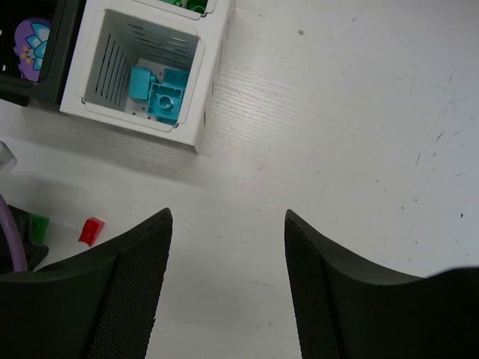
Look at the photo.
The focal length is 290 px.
**Question:** Should the TCP slide left or right to align with the small red lego at <93, 226>? Format: JSON
**Answer:** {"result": "left"}

**Question:** From the tips of the fingers, how far forward along the approach axis is the small red lego at <93, 226>, in millimeters? Format: JSON
**Answer:** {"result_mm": 94}

